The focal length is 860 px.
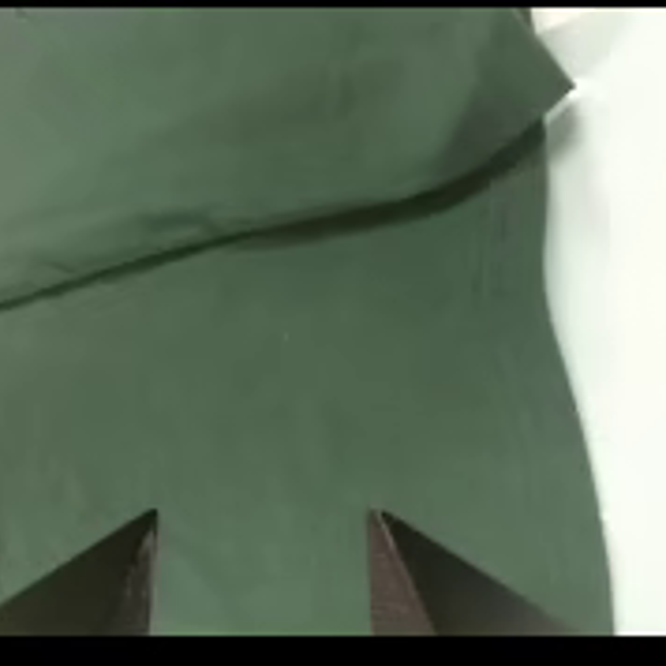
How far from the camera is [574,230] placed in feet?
0.805

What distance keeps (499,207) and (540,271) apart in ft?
0.073

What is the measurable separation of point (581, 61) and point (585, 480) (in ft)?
0.382

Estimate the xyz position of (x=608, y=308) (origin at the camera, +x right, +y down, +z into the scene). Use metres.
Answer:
(0.075, -0.006, 0.244)

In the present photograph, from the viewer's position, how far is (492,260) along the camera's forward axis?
0.262m

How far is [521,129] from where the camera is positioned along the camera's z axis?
0.247 m

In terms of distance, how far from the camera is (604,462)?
0.828 feet

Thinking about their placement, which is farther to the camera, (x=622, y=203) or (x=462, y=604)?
(x=622, y=203)

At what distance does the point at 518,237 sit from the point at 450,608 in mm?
138

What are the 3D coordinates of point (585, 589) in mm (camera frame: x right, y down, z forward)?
(72, 74, 252)

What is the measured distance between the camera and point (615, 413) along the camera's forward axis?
0.248 meters

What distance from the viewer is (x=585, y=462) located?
0.839 ft

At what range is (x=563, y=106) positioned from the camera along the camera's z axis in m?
0.241

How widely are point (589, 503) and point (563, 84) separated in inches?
4.62

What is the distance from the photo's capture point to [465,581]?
15.2 centimetres

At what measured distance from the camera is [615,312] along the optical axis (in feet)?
0.796

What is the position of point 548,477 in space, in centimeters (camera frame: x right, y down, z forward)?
(6.2, 4.2, 25.5)

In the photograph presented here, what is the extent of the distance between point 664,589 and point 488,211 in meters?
0.119

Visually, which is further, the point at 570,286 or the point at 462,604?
the point at 570,286

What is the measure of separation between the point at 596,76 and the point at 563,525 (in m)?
0.124
